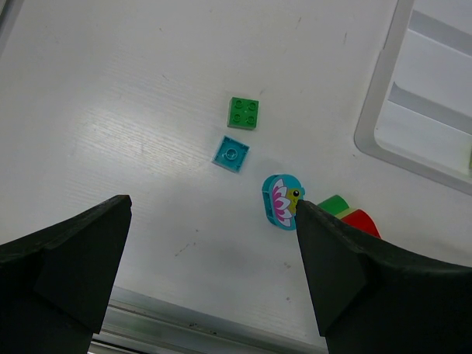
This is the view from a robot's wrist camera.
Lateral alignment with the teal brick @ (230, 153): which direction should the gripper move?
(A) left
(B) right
B
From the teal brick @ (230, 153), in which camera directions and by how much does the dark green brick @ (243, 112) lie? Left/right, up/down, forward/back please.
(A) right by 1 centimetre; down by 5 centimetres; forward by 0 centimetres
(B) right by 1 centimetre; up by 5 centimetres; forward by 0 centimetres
B
